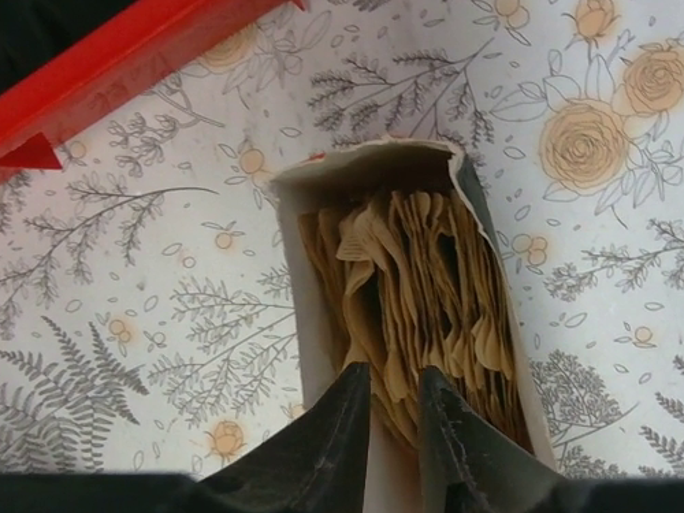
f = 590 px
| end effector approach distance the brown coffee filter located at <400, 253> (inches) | 1.4 |
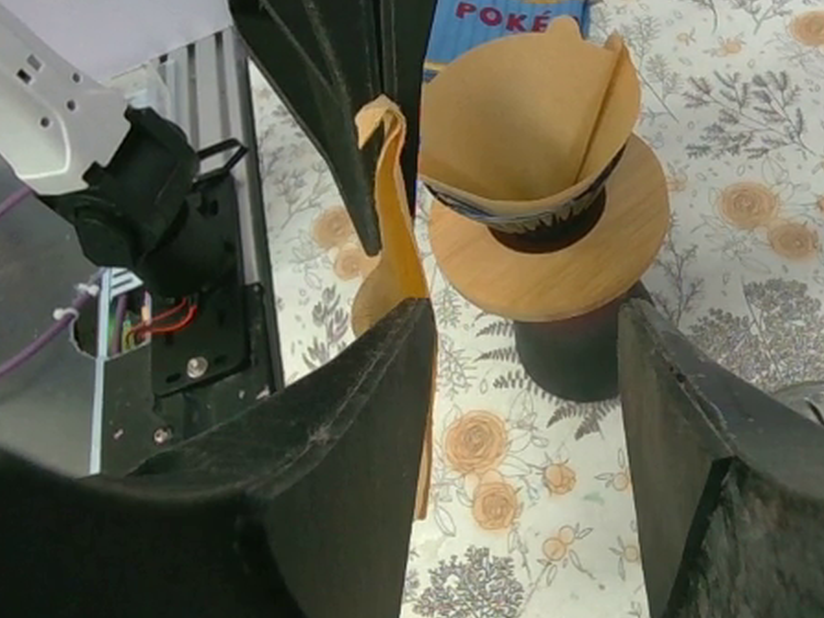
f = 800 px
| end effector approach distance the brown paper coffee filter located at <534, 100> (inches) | 7.7 |
